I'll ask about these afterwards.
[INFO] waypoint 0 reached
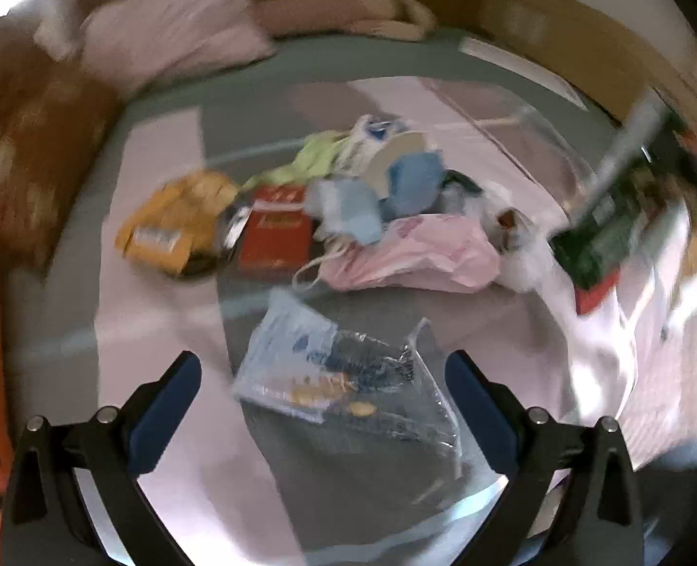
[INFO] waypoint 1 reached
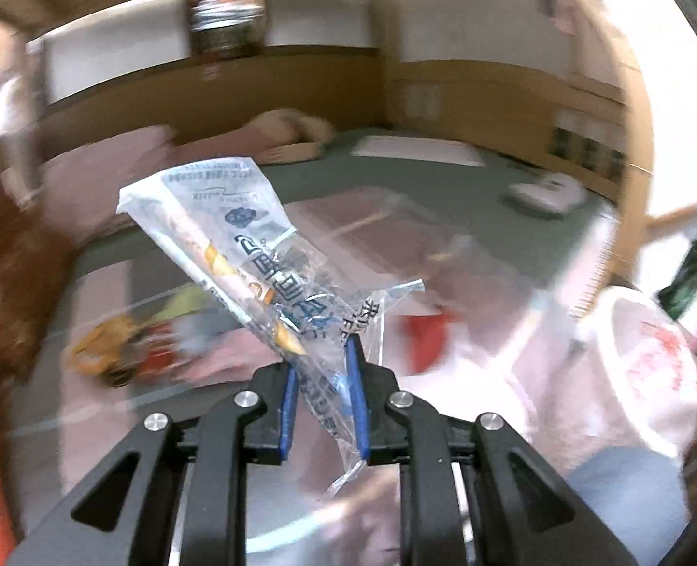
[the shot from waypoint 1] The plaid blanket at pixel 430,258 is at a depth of 20 in.
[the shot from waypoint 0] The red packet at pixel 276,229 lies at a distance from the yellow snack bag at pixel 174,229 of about 3 in.
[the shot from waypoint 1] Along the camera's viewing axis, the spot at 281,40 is 44 in out.
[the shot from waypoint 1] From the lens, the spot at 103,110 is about 31 in away.
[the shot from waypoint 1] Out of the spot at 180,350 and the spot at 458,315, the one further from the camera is the spot at 458,315.
